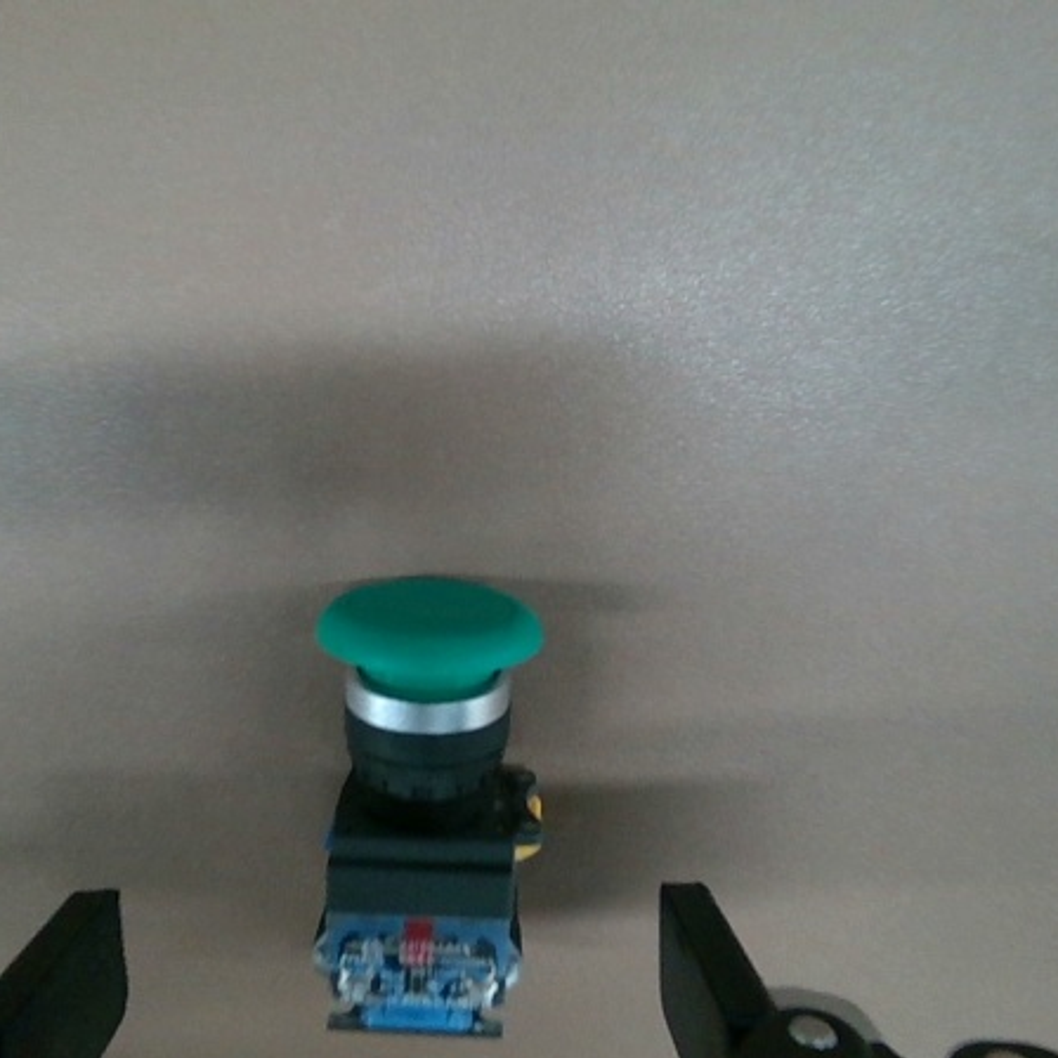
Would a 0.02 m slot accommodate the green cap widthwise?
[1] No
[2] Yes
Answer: 1
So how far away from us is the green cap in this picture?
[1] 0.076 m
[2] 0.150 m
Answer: 2
